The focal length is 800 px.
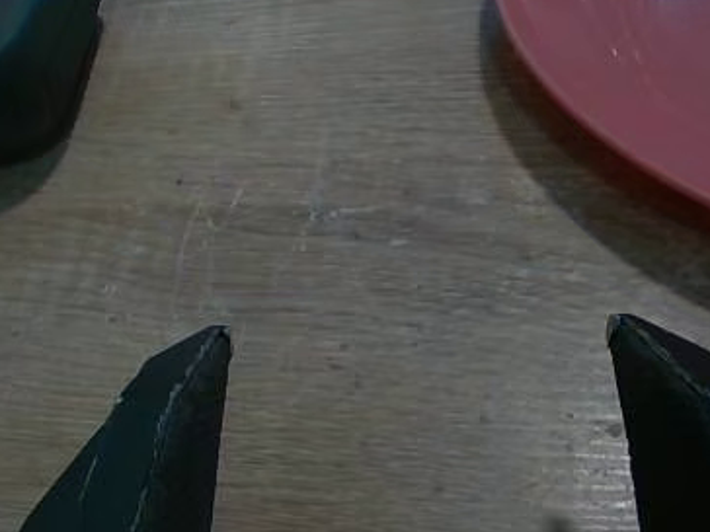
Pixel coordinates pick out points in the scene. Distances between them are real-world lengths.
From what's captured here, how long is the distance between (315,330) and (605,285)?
6.3 centimetres

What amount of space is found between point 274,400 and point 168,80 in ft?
0.38

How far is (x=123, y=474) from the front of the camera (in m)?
0.08

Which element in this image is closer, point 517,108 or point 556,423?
point 556,423

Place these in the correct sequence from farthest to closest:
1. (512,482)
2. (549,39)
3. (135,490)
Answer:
(549,39), (512,482), (135,490)

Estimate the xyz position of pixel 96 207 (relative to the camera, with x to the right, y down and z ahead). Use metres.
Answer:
(-0.067, -0.015, 0.207)

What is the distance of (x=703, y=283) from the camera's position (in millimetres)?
167

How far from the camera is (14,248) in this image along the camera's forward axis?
202 millimetres

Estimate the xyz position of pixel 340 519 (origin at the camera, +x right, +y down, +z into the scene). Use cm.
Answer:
(-0.3, 4.6, 14.7)

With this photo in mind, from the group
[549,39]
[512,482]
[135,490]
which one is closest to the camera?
[135,490]

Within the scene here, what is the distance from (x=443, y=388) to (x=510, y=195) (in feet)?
0.18

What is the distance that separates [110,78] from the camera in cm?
23.8

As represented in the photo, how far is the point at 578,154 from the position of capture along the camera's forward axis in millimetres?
194

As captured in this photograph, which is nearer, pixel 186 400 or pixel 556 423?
pixel 186 400

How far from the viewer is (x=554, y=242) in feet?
0.59

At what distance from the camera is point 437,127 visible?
20.6cm

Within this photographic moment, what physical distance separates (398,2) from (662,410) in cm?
17.8

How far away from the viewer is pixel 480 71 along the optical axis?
21.7cm

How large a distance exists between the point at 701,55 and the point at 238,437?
0.485ft

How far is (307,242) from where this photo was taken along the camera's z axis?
7.42 inches

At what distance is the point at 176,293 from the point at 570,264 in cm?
9.0

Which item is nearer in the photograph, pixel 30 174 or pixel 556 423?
pixel 556 423

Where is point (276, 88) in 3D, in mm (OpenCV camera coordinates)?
(-22, -50, 225)
